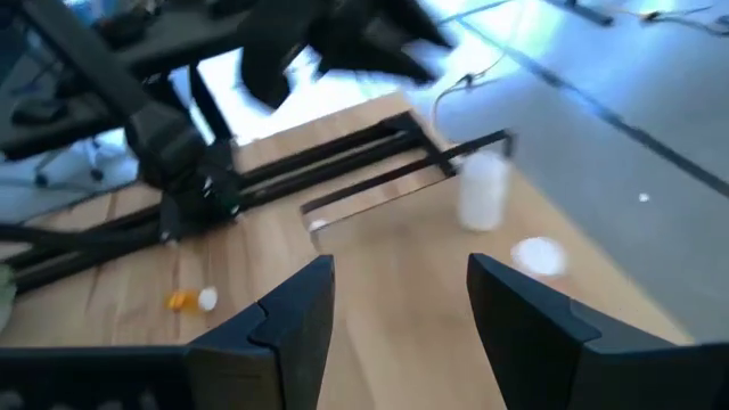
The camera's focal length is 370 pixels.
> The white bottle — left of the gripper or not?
no
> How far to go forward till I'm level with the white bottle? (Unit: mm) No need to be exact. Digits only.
168
